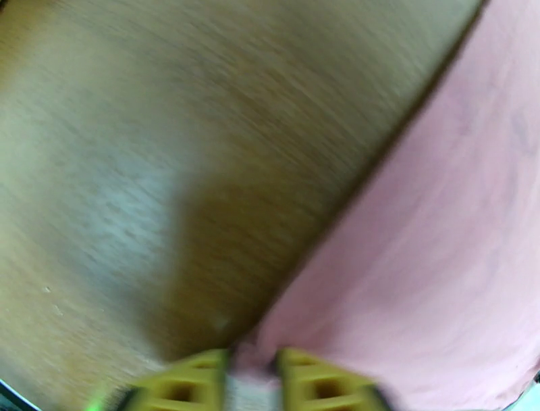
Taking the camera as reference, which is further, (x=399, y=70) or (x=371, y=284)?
(x=371, y=284)

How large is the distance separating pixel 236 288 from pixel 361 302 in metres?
0.041

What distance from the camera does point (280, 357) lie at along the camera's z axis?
80 mm

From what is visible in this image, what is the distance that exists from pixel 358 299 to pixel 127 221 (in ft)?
0.238

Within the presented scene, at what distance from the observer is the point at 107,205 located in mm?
66

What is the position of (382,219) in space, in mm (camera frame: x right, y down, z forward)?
(36, 2, 76)

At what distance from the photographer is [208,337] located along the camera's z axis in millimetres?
83

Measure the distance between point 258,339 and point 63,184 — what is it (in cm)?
7.4

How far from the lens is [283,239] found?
2.85 inches

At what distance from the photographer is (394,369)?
0.327ft

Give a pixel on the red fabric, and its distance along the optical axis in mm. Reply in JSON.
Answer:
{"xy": [431, 257], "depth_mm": 82}

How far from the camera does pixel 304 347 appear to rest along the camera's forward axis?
0.087m

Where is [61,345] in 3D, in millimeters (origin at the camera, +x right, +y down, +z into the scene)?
(-80, 53, 84)

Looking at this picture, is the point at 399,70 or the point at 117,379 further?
the point at 117,379

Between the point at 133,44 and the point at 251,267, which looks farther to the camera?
the point at 251,267

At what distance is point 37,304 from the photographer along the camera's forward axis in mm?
76

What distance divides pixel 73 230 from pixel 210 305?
45 mm

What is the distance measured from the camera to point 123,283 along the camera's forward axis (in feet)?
0.243
